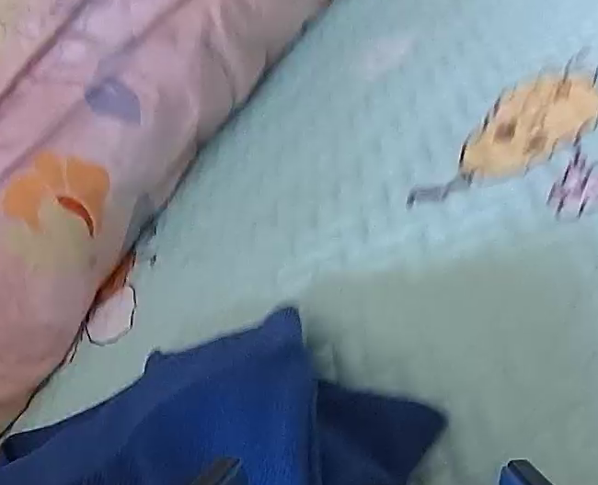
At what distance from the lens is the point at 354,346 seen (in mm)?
343

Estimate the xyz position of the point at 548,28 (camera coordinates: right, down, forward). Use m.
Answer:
(0.168, -0.152, 0.437)

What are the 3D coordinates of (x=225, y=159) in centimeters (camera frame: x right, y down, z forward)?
(-6.0, -6.8, 55.3)

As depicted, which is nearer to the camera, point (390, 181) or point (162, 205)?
point (390, 181)

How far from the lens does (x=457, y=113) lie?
1.397ft

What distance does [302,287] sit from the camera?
39.5 cm

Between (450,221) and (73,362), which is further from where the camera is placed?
(73,362)

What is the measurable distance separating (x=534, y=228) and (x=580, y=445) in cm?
12.3

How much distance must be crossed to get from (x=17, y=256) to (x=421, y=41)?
1.120 feet

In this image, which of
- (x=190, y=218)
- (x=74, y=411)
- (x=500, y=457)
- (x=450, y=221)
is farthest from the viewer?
(x=190, y=218)

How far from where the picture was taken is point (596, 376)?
25.6 centimetres

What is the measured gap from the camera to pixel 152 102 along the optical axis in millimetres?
528

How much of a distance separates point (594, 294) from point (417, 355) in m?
0.09

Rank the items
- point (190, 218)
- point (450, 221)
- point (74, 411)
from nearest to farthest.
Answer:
1. point (450, 221)
2. point (74, 411)
3. point (190, 218)

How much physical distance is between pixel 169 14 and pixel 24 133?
6.29 inches

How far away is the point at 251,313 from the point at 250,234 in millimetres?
72

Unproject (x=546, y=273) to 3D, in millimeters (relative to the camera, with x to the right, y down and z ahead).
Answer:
(115, 13, 305)

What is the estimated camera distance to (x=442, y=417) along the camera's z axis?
0.893 ft

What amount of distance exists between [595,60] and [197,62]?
314 mm

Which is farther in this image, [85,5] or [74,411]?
[85,5]

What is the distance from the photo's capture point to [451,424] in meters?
0.28

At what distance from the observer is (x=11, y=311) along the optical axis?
0.46 m

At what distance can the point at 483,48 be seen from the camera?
46.1 cm
